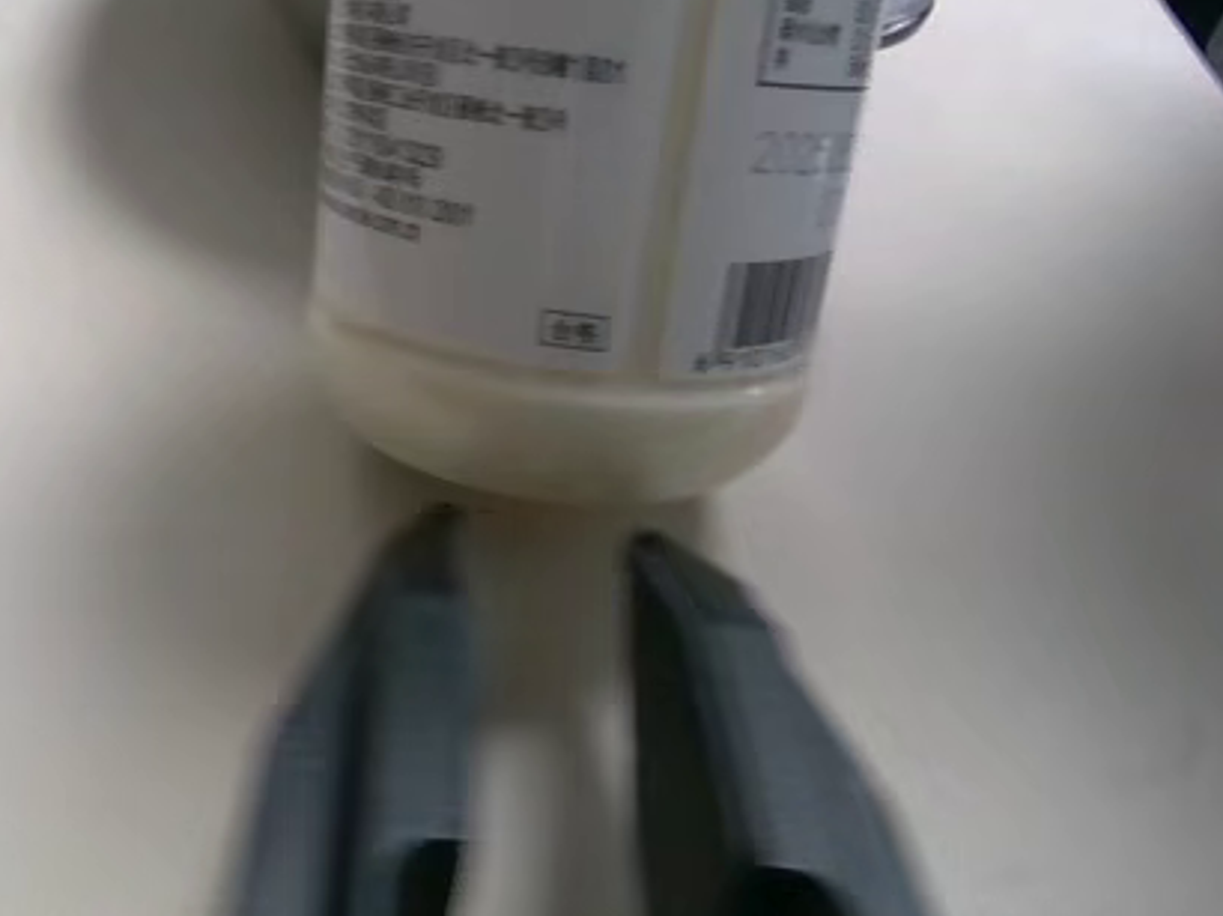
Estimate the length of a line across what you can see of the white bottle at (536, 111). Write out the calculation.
True span: about 5.2 cm
Edge pixels: (325, 98), (852, 132)
Apparent span = sqrt((852 - 325)^2 + (132 - 98)^2) = 528 px
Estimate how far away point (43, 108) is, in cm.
18.6
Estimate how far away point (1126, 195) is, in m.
0.217
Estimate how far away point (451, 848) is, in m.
0.072
